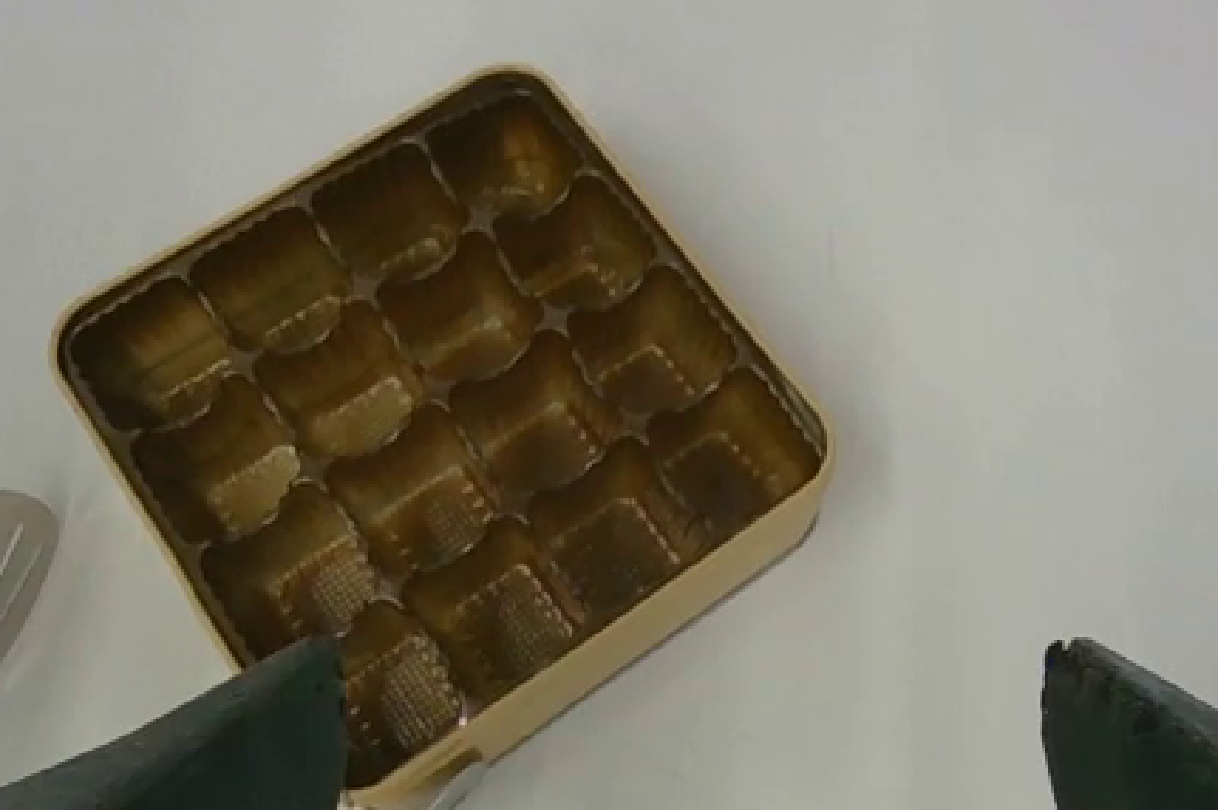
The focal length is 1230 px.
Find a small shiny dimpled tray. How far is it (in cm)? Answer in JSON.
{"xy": [463, 437], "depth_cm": 38.2}
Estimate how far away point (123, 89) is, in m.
0.46
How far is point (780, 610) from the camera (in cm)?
40.5
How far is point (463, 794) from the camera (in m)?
0.38
